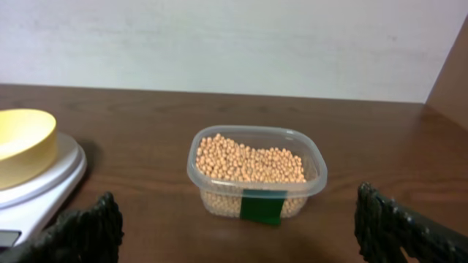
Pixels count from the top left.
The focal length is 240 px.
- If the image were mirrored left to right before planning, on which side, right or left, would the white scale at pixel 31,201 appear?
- Right
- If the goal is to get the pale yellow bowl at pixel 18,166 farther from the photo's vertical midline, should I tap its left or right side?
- Right
